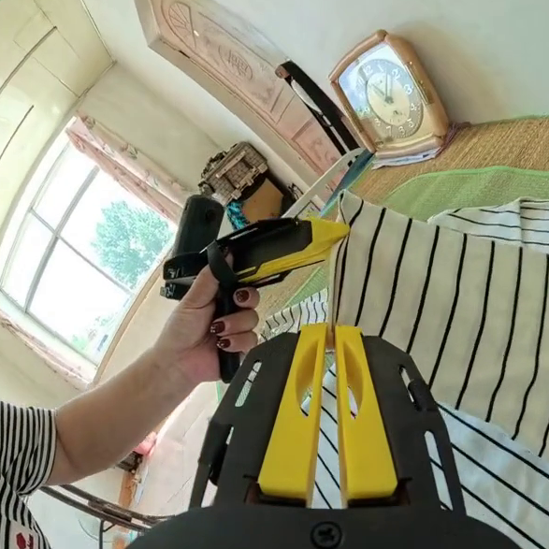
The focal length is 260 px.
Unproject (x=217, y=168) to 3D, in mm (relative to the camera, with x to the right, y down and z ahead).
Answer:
(-498, -898, 2193)

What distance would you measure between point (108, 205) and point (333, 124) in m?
2.912

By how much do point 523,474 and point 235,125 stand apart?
2.571 m

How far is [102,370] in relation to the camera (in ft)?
9.665

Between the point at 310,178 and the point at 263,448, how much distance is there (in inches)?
85.87

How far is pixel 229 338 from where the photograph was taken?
0.214 meters

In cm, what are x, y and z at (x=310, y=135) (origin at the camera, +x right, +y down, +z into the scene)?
(19.9, -92.0, 163.2)

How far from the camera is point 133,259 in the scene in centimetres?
308.7

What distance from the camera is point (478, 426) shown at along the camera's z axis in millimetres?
162

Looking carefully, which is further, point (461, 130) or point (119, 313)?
point (119, 313)

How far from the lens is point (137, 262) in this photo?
3.103 m

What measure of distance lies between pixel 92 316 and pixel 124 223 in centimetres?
121.5

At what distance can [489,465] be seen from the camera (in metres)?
0.130

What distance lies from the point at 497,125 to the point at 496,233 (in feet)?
1.538

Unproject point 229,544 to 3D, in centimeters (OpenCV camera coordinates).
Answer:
(-1.2, 5.1, 3.4)

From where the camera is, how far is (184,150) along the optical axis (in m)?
2.923

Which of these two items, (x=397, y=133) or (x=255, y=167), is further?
(x=255, y=167)

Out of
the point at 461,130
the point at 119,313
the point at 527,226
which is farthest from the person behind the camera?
the point at 119,313

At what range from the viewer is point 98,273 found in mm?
2985

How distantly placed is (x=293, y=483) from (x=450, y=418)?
235 mm

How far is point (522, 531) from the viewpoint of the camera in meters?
0.067

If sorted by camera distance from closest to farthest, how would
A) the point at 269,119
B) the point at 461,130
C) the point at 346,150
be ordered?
1. the point at 461,130
2. the point at 346,150
3. the point at 269,119

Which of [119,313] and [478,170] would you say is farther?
[119,313]
